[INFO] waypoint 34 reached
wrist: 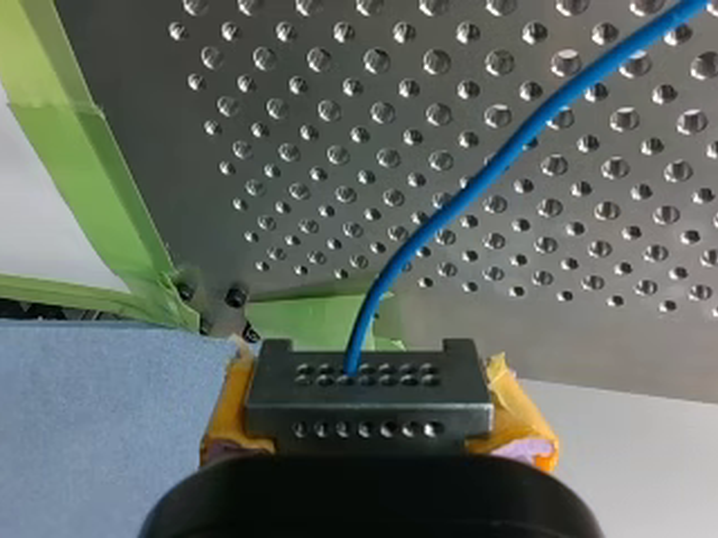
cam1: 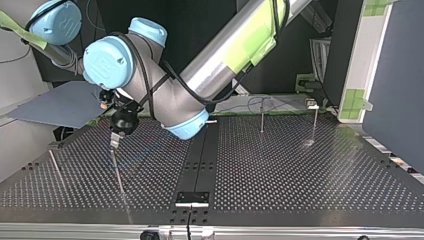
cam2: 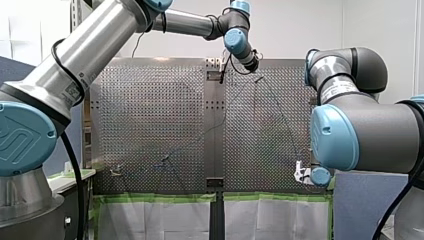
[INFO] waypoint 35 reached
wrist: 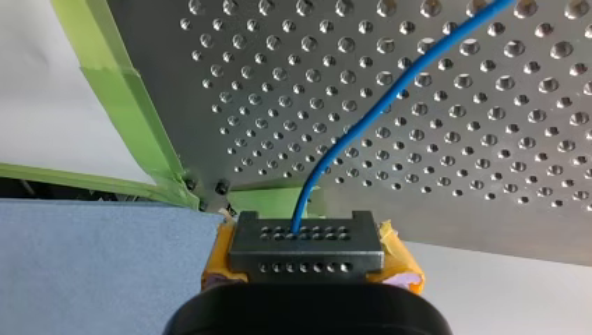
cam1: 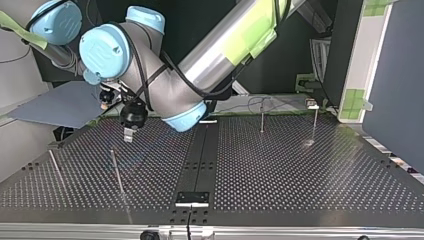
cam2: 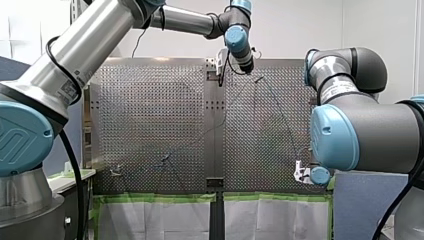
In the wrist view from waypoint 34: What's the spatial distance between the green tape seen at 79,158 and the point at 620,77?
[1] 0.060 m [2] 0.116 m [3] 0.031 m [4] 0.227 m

4

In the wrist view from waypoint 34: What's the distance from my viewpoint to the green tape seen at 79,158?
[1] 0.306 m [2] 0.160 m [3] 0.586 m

1

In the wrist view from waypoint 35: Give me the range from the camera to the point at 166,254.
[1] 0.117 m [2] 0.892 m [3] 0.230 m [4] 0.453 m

4

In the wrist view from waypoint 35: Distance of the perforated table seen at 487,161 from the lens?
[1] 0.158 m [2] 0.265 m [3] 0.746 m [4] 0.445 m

2

